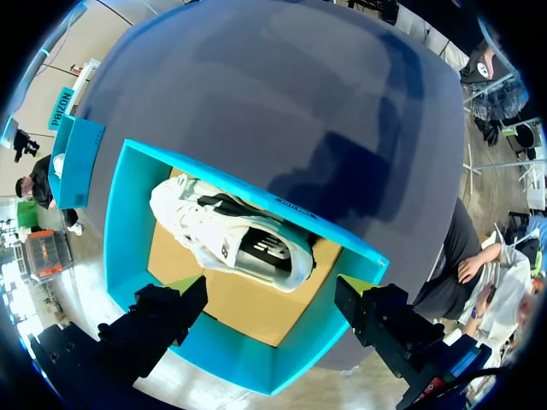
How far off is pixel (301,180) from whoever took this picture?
29.5 centimeters
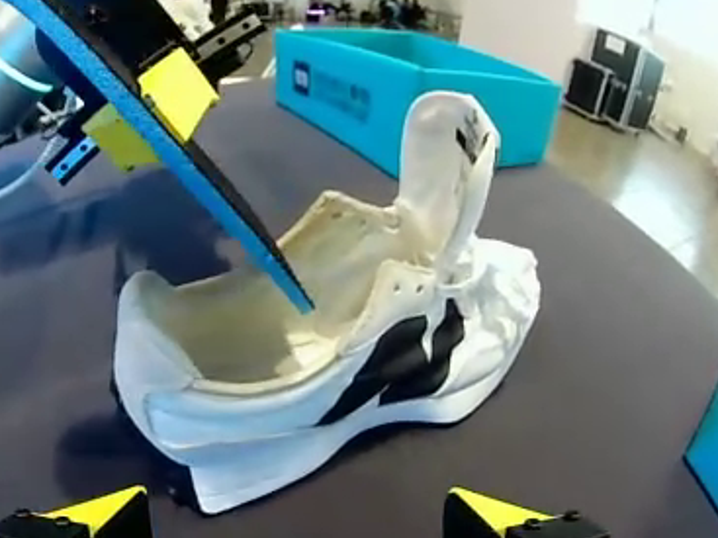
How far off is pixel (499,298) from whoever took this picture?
24.1 centimeters
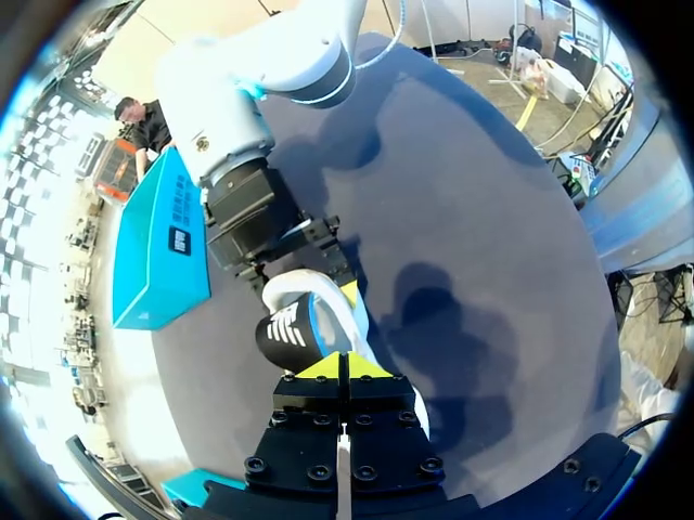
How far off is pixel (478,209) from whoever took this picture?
26.6 centimeters
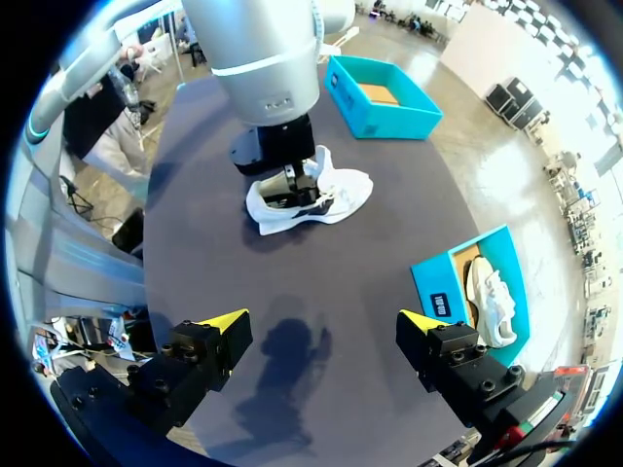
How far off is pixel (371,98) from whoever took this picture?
66.5 centimeters
